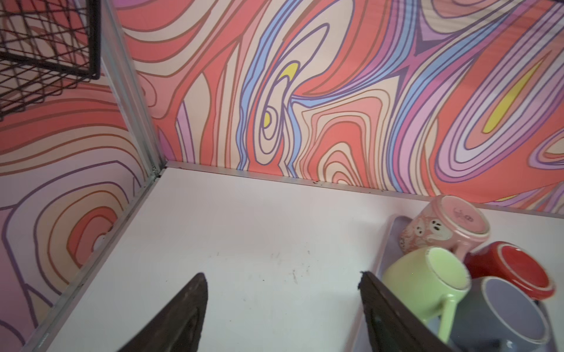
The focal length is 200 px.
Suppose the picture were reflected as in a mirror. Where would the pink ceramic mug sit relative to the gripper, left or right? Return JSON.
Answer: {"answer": "left"}
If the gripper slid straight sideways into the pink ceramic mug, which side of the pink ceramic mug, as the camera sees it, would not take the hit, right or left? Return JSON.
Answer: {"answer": "right"}
